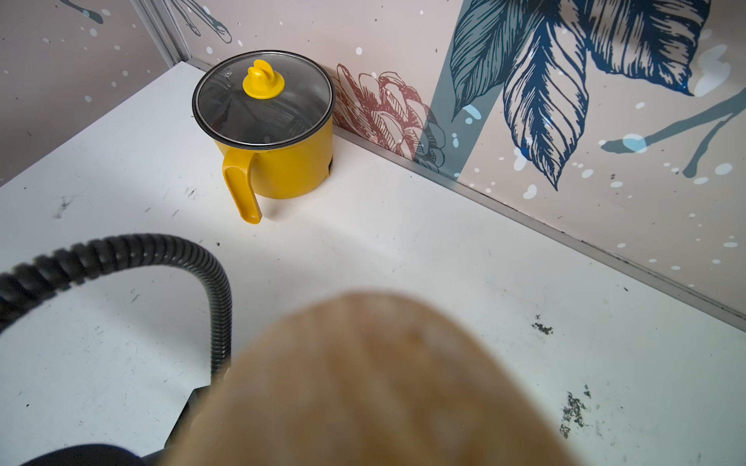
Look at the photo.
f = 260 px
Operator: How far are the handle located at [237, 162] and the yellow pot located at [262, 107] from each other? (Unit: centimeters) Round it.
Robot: About 7 centimeters.
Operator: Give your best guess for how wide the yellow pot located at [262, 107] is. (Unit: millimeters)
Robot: About 152 millimeters.
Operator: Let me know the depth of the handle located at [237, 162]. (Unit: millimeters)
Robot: About 293 millimeters.
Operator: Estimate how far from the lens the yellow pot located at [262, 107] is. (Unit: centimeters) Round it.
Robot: About 32 centimeters.
